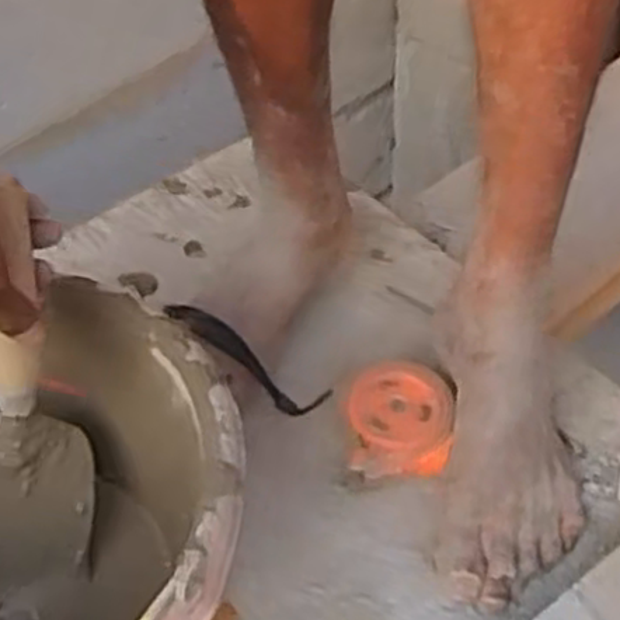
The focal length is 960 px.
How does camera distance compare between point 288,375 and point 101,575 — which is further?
point 288,375

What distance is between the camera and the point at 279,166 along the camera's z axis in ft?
2.126

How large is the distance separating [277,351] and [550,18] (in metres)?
0.302

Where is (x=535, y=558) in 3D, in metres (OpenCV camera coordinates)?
(0.134, 0.148, 0.613)

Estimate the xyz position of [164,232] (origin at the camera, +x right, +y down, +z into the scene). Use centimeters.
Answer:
(-12.6, -6.8, 81.2)

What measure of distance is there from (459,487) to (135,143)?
55.2 cm

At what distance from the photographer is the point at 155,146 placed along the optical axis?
40.27 inches

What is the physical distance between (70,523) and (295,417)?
0.562 ft

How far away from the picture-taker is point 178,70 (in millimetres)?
1020

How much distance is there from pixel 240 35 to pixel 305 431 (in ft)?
0.913

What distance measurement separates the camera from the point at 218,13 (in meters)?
0.568

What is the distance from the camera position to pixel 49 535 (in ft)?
1.974

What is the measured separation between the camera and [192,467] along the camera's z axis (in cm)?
62.2

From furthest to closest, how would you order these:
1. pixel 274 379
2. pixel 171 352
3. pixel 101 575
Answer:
pixel 274 379 > pixel 101 575 > pixel 171 352

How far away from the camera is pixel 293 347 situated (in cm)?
70.6

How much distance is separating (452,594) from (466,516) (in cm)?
4.6

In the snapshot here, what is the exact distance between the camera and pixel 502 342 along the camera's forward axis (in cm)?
63.8

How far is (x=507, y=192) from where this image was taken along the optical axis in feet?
1.993

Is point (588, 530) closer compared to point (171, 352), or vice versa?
point (171, 352)

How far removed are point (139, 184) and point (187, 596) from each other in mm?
641

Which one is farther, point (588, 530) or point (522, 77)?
point (588, 530)

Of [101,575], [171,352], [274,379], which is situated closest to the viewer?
[171,352]

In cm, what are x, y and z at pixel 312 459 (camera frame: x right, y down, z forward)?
(0.0, 10.1, 67.9)
